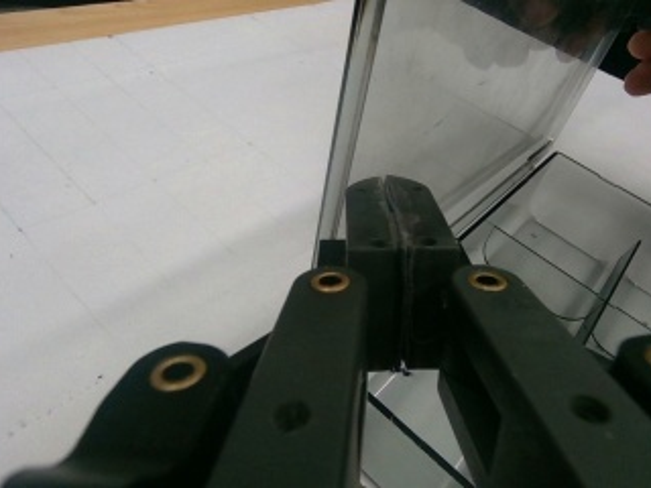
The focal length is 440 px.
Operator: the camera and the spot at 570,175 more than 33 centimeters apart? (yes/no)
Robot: No
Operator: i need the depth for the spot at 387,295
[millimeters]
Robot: 84 millimeters
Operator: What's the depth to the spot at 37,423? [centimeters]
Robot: 14.4 centimeters
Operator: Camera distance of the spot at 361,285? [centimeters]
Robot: 7.6 centimeters
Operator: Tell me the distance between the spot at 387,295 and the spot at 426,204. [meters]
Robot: 0.028 meters
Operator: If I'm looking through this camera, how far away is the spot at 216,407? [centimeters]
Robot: 5.8 centimeters
